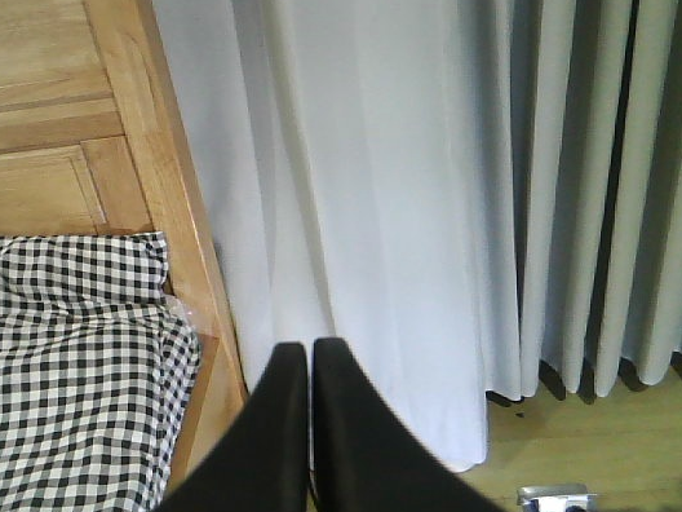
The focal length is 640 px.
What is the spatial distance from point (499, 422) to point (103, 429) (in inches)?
34.85

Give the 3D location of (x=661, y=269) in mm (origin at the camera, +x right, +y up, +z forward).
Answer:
(570, -23, 1189)

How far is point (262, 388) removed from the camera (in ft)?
0.32

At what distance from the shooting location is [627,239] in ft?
3.70

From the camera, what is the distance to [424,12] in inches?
33.56

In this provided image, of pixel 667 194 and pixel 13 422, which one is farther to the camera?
pixel 667 194

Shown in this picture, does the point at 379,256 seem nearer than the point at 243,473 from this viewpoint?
No

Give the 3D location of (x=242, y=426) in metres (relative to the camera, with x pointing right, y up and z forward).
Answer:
(-0.013, -0.023, 0.088)

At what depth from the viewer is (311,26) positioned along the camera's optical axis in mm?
833

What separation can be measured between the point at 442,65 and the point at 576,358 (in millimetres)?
692

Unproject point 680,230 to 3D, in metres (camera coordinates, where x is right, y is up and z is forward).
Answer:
(0.579, 0.045, 1.143)

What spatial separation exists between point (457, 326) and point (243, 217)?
38.9cm

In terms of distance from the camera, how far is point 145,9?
0.77m

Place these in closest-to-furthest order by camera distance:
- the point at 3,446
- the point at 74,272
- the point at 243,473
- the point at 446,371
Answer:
the point at 243,473
the point at 3,446
the point at 74,272
the point at 446,371

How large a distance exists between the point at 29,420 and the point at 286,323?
43.8 cm

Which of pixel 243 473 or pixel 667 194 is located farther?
pixel 667 194

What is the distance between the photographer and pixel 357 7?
85.2 centimetres

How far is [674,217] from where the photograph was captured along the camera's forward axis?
3.707 ft

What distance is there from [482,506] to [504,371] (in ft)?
4.22

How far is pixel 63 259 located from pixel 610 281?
2.983 feet

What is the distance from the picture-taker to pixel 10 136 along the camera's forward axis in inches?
32.64

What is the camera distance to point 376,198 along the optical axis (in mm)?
974

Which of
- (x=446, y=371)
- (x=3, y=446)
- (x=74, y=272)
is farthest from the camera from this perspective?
(x=446, y=371)
